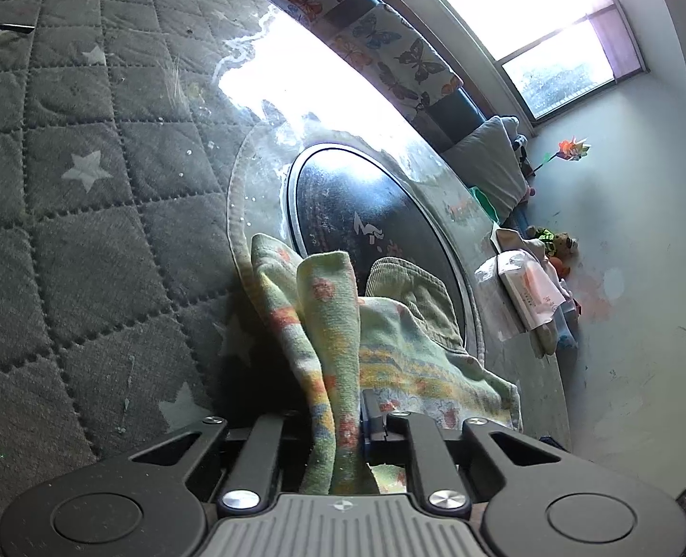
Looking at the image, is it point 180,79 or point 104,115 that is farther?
point 180,79

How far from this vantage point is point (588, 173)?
2051 millimetres

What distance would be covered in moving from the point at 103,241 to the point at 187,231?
44 mm

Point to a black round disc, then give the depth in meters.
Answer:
(356, 206), 0.297 meters

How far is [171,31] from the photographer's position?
21.5 cm

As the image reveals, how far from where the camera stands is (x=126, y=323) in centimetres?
12.1

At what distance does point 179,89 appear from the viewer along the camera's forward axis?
196 millimetres

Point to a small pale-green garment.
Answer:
(328, 321)

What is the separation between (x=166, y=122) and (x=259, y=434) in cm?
18.4

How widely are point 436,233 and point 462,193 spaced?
9.59 inches

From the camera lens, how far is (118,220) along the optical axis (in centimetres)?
13.4

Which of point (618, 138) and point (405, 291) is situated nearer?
point (405, 291)

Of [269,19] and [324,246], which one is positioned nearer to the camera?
[324,246]

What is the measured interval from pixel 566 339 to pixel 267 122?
1.799m

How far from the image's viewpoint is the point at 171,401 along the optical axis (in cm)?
12.0

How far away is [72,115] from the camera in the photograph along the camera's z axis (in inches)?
5.10

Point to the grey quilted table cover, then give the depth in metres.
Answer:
[80, 243], 0.117 metres

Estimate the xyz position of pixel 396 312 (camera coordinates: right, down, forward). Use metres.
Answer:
(0.032, 0.020, 0.209)

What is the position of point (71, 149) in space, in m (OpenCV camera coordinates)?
(-0.130, -0.066, 0.125)

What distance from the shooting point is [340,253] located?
16.0 cm
